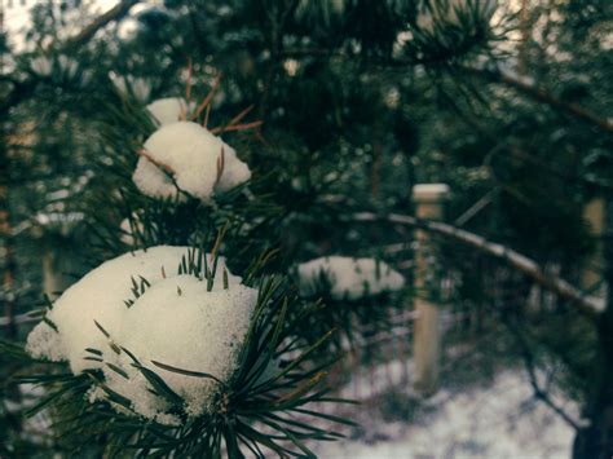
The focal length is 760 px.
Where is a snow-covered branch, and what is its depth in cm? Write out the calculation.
Location: (497, 254)
Edge pixels: (360, 212), (603, 303)
Apparent size = sqrt((603 - 360)**2 + (303 - 212)**2) = 259 px
Physical size ~ 78.2 cm
Depth = focal length * physical size / apparent size = 760 * 78.2 / 259 = 229.5 cm
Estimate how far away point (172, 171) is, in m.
1.378
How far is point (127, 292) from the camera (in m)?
1.254
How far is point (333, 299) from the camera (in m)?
1.673
